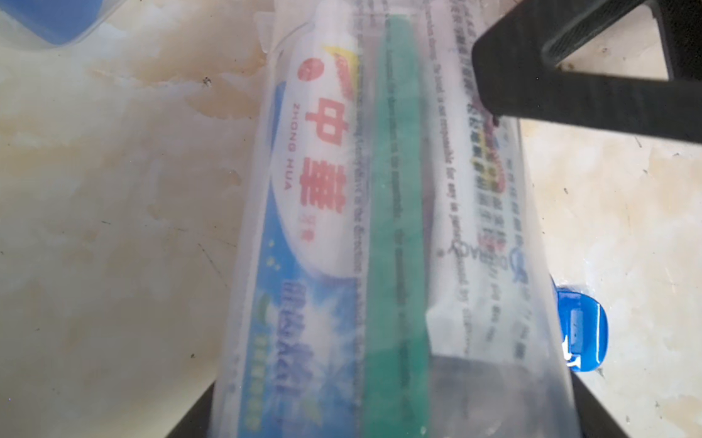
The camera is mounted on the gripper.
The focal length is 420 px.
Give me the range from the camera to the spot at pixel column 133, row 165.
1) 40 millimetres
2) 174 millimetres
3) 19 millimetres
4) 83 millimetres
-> 2) 174 millimetres
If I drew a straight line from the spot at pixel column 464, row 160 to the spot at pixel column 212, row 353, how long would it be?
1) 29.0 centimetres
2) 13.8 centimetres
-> 2) 13.8 centimetres
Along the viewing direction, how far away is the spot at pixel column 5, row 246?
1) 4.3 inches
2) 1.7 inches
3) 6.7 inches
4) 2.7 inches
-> 3) 6.7 inches
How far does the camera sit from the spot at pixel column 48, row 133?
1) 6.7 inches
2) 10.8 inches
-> 1) 6.7 inches
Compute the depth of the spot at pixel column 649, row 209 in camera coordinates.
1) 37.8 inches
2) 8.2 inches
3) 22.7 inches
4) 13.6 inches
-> 2) 8.2 inches
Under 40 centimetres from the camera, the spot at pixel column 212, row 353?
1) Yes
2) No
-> 1) Yes
